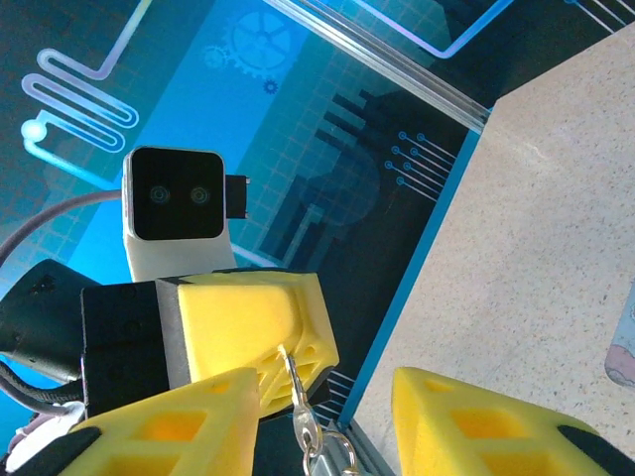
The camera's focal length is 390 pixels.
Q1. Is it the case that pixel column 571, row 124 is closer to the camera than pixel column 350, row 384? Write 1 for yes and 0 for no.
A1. 1

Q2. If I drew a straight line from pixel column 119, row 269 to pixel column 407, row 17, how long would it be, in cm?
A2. 71.2 cm.

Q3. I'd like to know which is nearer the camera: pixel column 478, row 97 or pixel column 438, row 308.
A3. Pixel column 438, row 308.

